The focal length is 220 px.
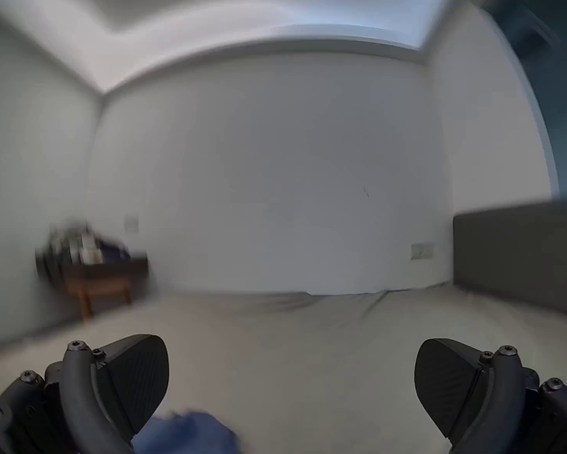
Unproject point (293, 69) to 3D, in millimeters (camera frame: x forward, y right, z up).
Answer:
(1467, 62, 1251)

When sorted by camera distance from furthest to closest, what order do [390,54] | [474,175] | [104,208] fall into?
[104,208] → [390,54] → [474,175]

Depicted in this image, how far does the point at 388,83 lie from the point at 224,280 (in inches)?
75.49

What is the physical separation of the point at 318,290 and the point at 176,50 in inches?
97.64

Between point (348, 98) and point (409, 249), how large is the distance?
115.6 cm

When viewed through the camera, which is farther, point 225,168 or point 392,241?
point 225,168

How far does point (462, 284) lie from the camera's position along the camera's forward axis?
44.05 inches

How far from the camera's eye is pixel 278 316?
106.0cm

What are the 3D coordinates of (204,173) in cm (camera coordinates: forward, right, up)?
(150.2, -57.1, 38.5)

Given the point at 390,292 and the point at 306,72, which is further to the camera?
the point at 306,72

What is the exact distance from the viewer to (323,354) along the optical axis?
63.0cm

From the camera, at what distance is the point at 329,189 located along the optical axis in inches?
54.20

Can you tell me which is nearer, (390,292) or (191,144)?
(390,292)

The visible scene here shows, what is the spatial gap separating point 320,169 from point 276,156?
0.314 m

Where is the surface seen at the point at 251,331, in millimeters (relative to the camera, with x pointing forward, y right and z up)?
(882, -143, -454)

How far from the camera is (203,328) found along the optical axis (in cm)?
93.3

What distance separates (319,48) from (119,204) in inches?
84.54

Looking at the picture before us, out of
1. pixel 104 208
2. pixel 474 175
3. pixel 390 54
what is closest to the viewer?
pixel 474 175

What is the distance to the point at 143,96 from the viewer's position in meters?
1.657

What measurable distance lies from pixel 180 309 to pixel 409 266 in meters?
1.498

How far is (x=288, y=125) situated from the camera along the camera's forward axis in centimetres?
144.2

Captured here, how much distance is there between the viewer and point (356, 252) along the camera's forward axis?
4.354 ft

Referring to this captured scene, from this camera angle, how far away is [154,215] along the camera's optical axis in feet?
5.061
